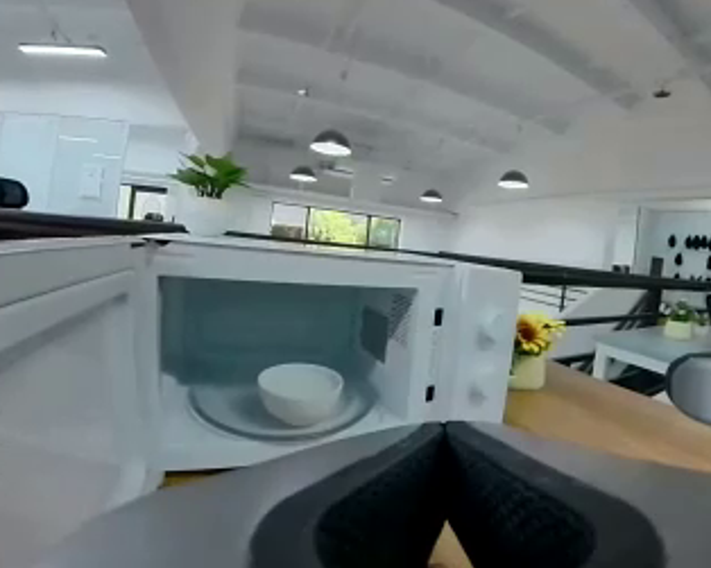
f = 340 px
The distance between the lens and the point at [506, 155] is 578.1 centimetres.
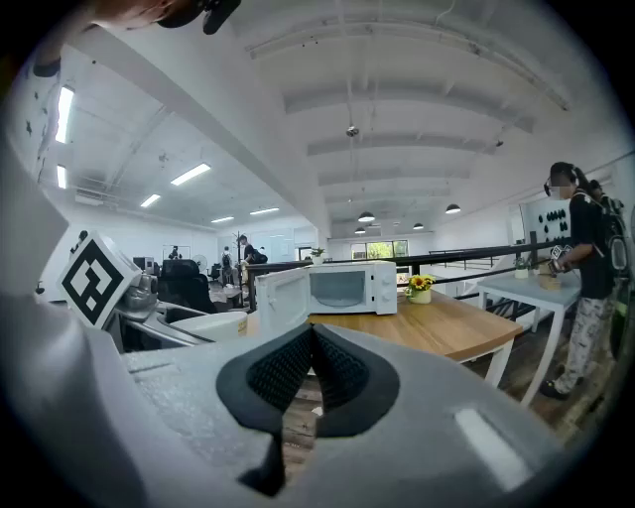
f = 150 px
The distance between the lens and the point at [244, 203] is 498.3 centimetres.
